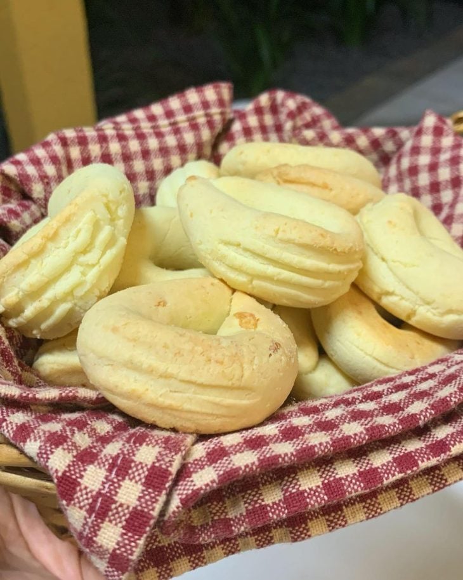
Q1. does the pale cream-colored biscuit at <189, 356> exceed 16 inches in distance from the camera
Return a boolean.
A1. false

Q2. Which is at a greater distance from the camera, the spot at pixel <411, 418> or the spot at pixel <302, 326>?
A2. the spot at pixel <302, 326>

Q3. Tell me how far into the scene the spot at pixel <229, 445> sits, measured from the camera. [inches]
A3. 11.6 inches

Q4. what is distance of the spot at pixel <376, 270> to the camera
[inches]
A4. 14.4 inches

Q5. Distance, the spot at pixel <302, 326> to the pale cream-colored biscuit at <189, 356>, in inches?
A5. 3.3 inches

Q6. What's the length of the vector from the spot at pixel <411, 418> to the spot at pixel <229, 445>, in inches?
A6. 2.5 inches

